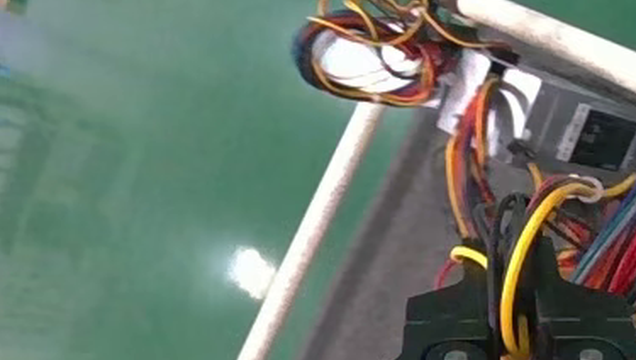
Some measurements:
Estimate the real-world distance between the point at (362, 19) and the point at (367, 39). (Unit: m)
0.016
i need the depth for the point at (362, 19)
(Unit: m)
0.575
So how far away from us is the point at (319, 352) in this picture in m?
0.872
